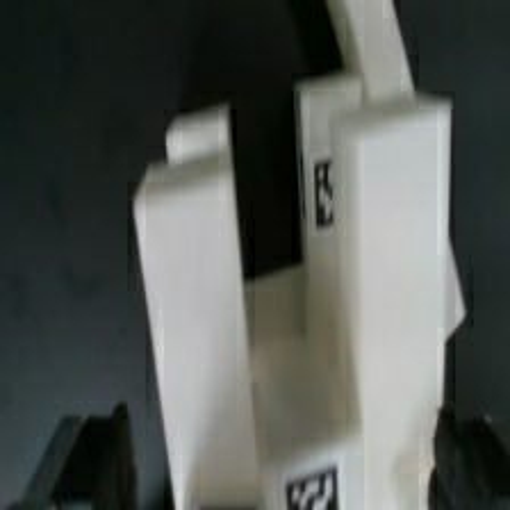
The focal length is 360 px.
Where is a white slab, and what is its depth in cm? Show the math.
Position in the image: (185, 215)
Edges: (152, 329), (245, 320)
Size in the image = √((245 - 152)² + (329 - 320)²) = 93 px
Real size ≈ 3.1 cm
Distance from the camera = focal length × real size / size in the image = 360 × 3.1 / 93 = 12.0 cm
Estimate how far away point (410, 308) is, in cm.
13.0
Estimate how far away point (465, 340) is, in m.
0.25
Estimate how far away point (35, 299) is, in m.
0.21
